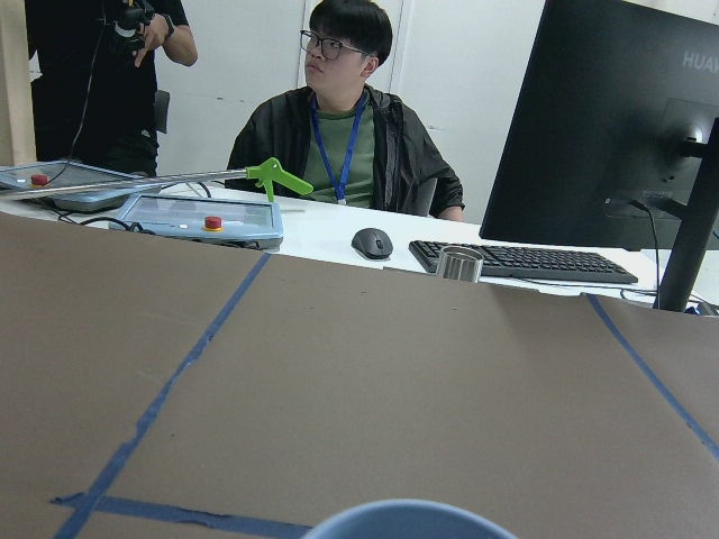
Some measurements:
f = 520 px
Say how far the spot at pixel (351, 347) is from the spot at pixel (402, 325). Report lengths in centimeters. That's roughly 7.4cm.
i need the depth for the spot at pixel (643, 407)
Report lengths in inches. The camera is 16.8in from the spot at pixel (643, 407).
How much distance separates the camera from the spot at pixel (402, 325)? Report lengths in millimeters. Depth: 506mm.
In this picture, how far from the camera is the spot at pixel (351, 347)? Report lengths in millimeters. Depth: 454mm.
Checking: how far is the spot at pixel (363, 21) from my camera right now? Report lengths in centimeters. The camera is 128.2cm from the spot at pixel (363, 21).
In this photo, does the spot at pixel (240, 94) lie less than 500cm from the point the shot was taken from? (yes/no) Yes.
